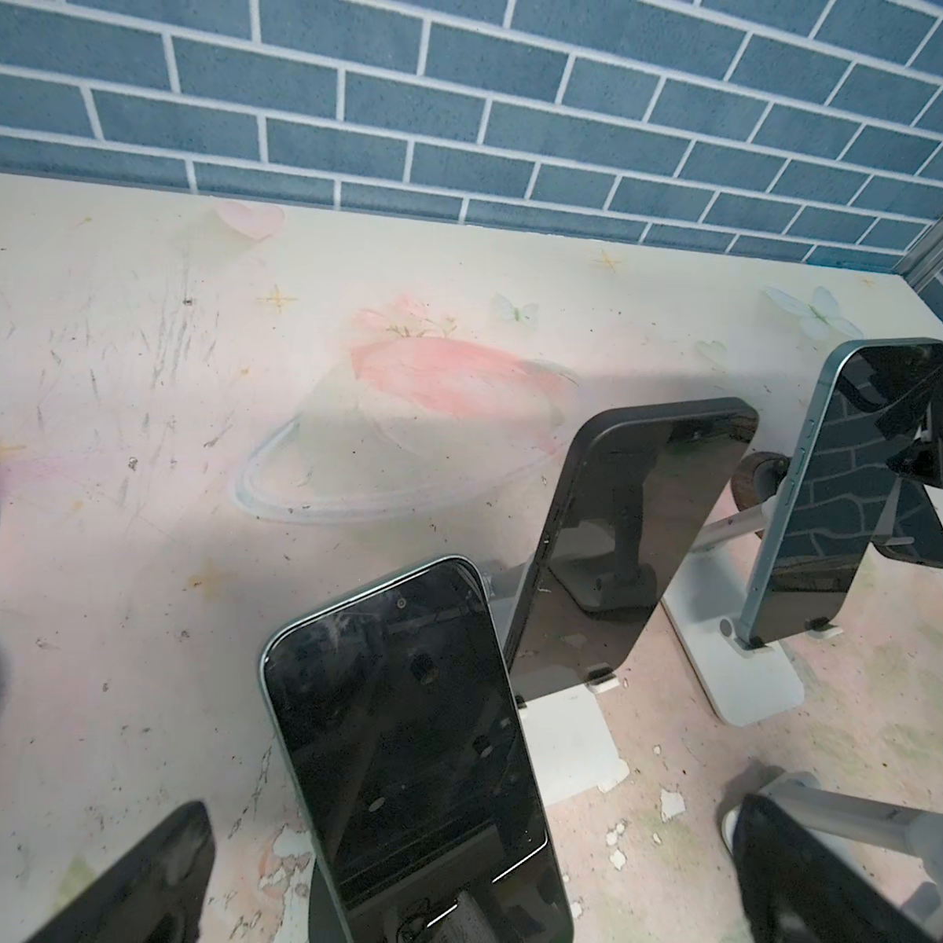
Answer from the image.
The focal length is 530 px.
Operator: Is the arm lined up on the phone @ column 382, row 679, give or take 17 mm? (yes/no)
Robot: No
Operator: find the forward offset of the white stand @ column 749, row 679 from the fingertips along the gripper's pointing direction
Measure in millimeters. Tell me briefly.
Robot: That'd be 186 mm.
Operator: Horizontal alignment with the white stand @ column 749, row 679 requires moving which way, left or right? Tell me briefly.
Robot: Looks like right.
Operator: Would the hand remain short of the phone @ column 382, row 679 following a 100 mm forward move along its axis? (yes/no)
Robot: No
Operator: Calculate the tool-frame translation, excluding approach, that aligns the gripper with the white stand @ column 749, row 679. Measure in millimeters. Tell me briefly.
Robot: It's 176 mm to the right and 143 mm down.
